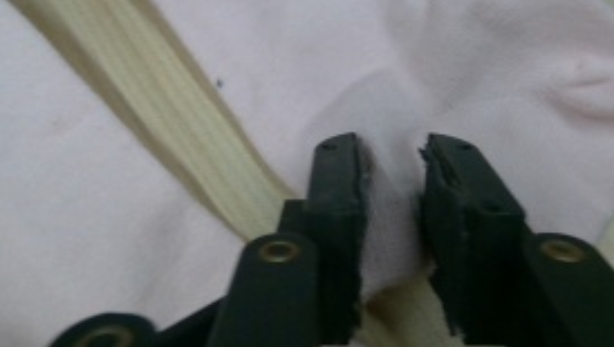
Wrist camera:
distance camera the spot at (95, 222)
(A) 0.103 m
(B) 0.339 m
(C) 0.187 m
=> A
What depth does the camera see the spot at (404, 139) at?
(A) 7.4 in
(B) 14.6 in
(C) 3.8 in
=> C
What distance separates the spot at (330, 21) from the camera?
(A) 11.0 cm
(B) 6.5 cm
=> A
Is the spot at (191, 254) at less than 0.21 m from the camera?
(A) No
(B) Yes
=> B
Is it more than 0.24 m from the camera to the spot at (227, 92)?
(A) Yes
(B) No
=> B
